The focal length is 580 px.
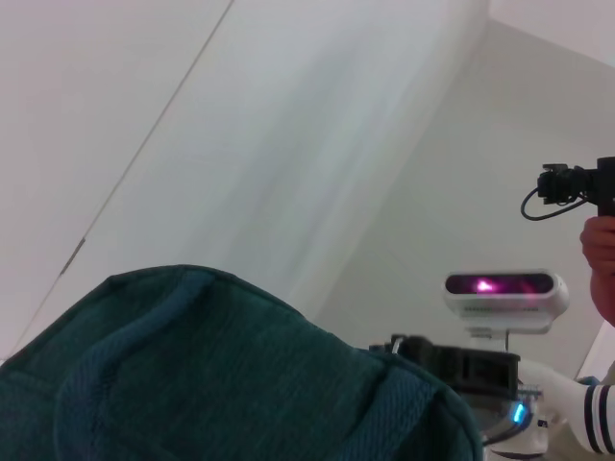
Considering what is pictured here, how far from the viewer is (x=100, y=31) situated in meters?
0.51

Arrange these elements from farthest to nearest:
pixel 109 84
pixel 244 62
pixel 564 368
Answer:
1. pixel 564 368
2. pixel 244 62
3. pixel 109 84

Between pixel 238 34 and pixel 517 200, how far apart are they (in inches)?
49.30

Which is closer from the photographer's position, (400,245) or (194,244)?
(194,244)

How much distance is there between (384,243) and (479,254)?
0.886 ft

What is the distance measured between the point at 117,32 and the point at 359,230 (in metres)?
1.18

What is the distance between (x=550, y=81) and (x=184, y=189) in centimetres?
139.7

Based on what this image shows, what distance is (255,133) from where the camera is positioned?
826mm

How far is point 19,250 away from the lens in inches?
21.40

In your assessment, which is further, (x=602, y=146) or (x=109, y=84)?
(x=602, y=146)

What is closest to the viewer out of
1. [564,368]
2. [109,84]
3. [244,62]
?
[109,84]

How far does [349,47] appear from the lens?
0.97 m

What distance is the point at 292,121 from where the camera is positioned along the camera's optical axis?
0.92 meters

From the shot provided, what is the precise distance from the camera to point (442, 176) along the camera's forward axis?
5.734 ft

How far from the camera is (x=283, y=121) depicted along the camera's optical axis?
2.914 feet

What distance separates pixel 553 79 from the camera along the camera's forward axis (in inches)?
68.77

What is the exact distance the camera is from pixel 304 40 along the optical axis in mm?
824

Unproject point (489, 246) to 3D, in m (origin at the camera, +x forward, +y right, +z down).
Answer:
(1.702, 0.544, 0.037)

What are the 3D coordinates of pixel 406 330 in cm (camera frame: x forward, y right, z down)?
(169.0, 30.4, 28.1)

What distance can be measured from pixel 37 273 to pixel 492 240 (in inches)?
54.56

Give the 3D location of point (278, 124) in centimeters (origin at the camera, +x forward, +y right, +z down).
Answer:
(87.7, -3.5, -16.4)

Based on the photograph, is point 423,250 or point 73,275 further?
point 423,250

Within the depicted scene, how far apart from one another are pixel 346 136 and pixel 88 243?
659 millimetres
